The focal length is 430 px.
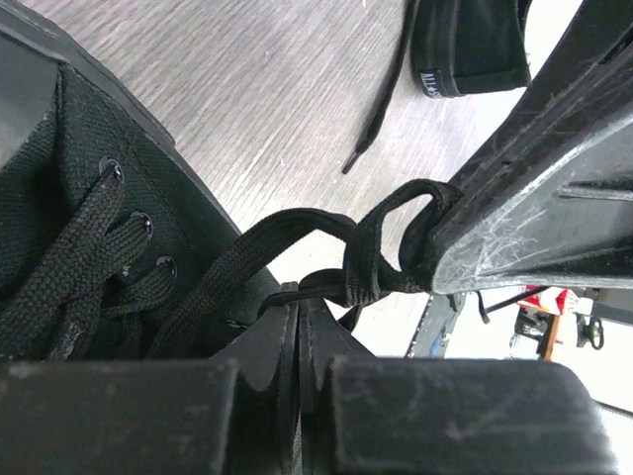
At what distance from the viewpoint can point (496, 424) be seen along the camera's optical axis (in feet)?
0.104

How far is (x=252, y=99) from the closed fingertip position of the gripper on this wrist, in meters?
0.090

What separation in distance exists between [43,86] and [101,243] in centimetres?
3.3

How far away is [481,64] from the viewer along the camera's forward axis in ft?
0.948

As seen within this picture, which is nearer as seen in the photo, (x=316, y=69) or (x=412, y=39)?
(x=316, y=69)

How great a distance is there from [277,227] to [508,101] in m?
0.572

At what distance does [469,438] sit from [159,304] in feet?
0.302

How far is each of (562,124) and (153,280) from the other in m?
0.101

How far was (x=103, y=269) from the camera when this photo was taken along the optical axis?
92 mm

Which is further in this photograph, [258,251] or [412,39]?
[412,39]

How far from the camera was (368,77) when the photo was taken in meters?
0.265

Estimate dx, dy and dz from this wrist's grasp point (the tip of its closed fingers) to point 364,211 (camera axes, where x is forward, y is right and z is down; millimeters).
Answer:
(143, 40, -37)

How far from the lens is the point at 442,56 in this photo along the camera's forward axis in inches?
11.60

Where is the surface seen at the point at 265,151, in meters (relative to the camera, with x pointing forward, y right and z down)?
(0.199, -0.024, -0.040)

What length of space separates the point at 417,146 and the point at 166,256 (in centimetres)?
27.6

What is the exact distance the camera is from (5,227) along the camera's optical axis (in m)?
0.077

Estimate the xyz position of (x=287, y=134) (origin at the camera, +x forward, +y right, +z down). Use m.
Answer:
(0.210, -0.014, -0.051)

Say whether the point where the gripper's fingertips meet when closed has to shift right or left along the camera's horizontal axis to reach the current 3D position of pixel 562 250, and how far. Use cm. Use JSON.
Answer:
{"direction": "right", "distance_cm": 7.0}

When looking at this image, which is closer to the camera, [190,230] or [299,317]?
[299,317]

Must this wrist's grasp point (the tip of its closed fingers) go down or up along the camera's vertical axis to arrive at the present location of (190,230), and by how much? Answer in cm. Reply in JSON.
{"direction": "up", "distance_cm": 2.1}

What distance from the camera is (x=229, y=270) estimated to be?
0.385ft

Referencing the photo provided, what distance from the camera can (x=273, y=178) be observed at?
0.207 metres

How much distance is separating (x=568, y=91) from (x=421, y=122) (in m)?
0.259

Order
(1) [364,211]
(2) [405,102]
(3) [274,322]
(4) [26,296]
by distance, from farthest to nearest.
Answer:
(2) [405,102], (1) [364,211], (3) [274,322], (4) [26,296]

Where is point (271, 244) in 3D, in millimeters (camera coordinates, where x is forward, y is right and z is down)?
(117, -12, 2)

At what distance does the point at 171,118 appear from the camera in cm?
15.4

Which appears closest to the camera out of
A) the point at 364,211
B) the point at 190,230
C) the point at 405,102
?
the point at 190,230
